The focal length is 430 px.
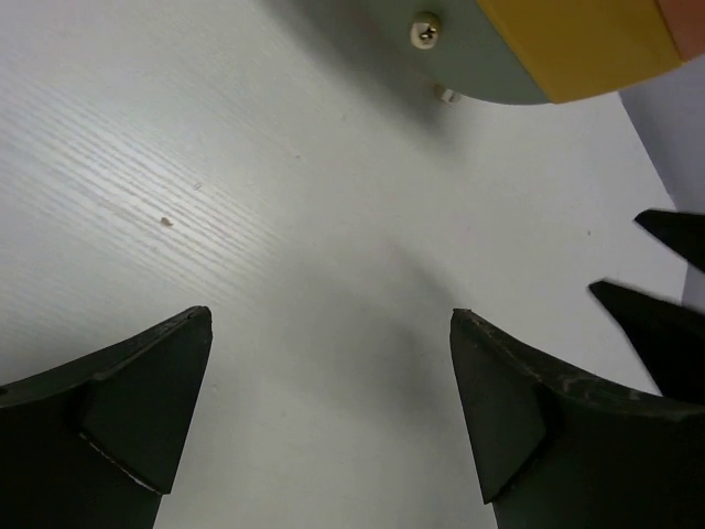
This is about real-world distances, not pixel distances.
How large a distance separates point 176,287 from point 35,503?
0.630 feet

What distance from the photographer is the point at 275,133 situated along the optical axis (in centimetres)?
29.0

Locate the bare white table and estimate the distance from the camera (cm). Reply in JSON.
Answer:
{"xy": [255, 198], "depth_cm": 28.2}

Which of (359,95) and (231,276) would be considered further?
(359,95)

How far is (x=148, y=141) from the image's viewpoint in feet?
0.80

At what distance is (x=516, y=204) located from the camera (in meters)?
0.46

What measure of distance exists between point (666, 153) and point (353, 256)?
67.7cm

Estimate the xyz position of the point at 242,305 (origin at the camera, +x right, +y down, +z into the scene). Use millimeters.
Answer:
(-65, 24, 279)

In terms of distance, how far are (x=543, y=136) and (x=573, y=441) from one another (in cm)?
49.9

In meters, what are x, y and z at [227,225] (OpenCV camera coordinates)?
(-0.073, -0.027, 0.272)

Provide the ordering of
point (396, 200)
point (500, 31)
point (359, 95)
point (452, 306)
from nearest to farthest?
1. point (500, 31)
2. point (359, 95)
3. point (396, 200)
4. point (452, 306)

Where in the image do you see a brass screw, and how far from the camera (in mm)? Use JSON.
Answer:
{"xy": [426, 29], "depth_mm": 281}

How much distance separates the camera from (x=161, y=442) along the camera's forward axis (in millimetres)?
111

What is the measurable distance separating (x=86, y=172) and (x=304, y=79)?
0.511 feet

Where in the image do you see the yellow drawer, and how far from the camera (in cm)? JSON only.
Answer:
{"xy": [573, 45], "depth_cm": 25.9}

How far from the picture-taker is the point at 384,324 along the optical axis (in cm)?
35.2

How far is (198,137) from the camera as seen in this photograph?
259mm

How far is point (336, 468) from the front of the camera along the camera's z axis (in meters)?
0.33

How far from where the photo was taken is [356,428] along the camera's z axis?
336 mm
